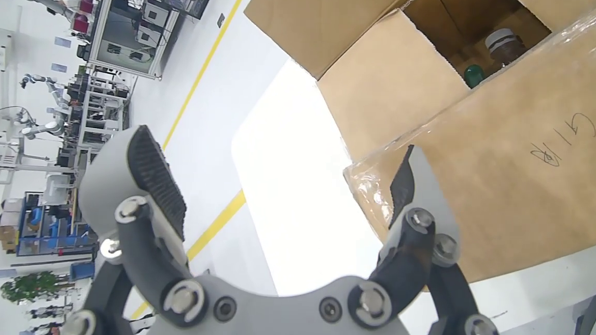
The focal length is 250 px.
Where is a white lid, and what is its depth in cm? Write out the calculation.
Position in the image: (499, 37)
Edges: (485, 44), (512, 32)
Apparent size = sqrt((512 - 485)^2 + (44 - 32)^2) = 30 px
Physical size: about 3.1 cm
Distance from the camera = focal length * physical size / apparent size = 250 * 3.1 / 30 = 25.8 cm
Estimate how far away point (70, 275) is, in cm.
481.1
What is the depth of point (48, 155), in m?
4.634
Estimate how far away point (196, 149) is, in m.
2.310
